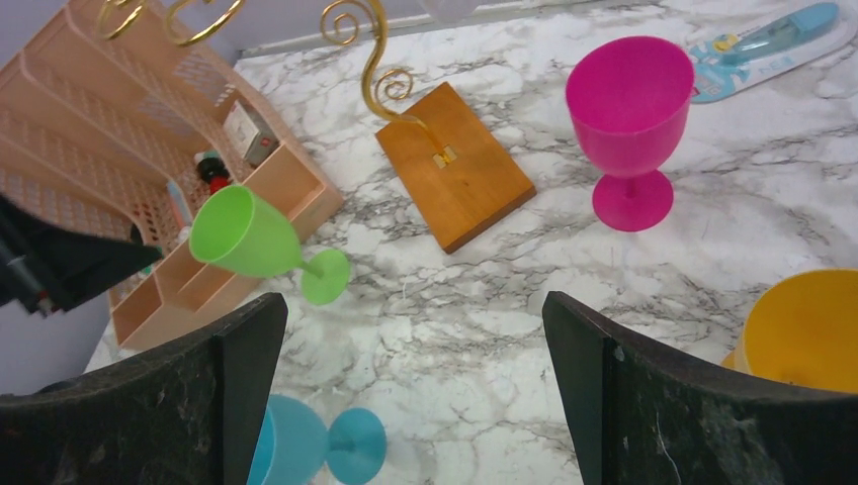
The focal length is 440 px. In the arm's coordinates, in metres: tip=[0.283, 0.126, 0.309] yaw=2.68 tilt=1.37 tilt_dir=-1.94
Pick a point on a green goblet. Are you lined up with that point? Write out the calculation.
Green goblet: at (245, 241)
Where the gripper would land if lowered straight down: (562, 404)
Offset right in the image ≈ -0.241 m
Offset up in the image ≈ 0.137 m
Image right, in the arm's axes = (cos(yaw), sin(yaw)) = (cos(2.68), sin(2.68)) = (-0.895, 0.445)
Image up, in the arm's axes = (-sin(yaw), cos(yaw)) = (-0.445, -0.895)
Move = offset right · image right + offset up · image up = -0.241 · (-0.895, 0.445) + 0.137 · (-0.445, -0.895) = (0.155, -0.230) m
Target = tip + move = (0.283, 0.126) + (0.155, -0.230) = (0.438, -0.104) m
Distance to move = √(0.155² + (-0.230)²) = 0.277 m
Lined up (within 0.02 m)? 0.277 ≥ 0.02, so no
